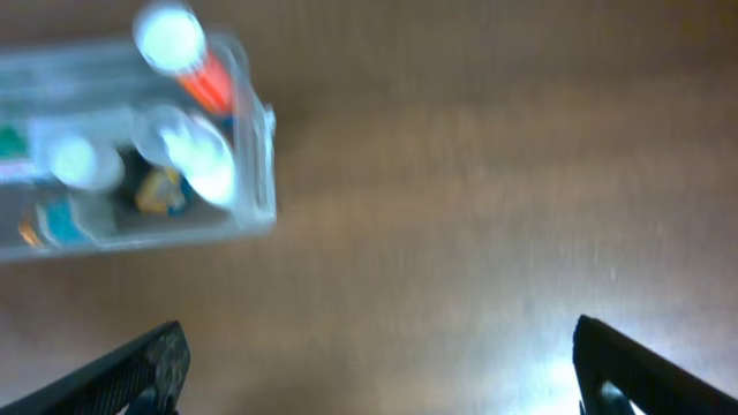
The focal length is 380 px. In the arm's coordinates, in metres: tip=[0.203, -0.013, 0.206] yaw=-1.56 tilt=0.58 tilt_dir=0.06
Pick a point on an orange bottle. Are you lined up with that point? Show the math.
Orange bottle: pixel (206, 80)
Where the gripper would land: (376, 288)
Offset right in the picture ≈ -0.100 m
Offset up in the picture ≈ 0.128 m
Picture right, in the arm's axes = (cos(yaw), sin(yaw)) = (cos(-1.56), sin(-1.56)) = (0.011, -1.000)
Picture up, in the arm's axes = (-sin(yaw), cos(yaw)) = (1.000, 0.011)
Move = offset right * picture right + offset up * picture up = -0.100 * (0.011, -1.000) + 0.128 * (1.000, 0.011) = (0.127, 0.101) m
Target = tip + move = (0.203, -0.013) + (0.127, 0.101) = (0.330, 0.088) m
Length of the move = sqrt(0.127^2 + 0.101^2) = 0.162 m
Lined up (within 0.02 m)? 0.162 >= 0.02, so no
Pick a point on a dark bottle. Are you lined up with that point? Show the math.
Dark bottle: pixel (75, 164)
Where the gripper would land: (376, 288)
Offset right in the picture ≈ -0.174 m
Offset up in the picture ≈ 0.077 m
Picture right, in the arm's axes = (cos(yaw), sin(yaw)) = (cos(-1.56), sin(-1.56)) = (0.011, -1.000)
Picture up, in the arm's axes = (-sin(yaw), cos(yaw)) = (1.000, 0.011)
Move = offset right * picture right + offset up * picture up = -0.174 * (0.011, -1.000) + 0.077 * (1.000, 0.011) = (0.075, 0.175) m
Target = tip + move = (0.203, -0.013) + (0.075, 0.175) = (0.278, 0.162) m
Length of the move = sqrt(0.075^2 + 0.175^2) = 0.190 m
Lined up (within 0.02 m)? 0.190 >= 0.02, so no
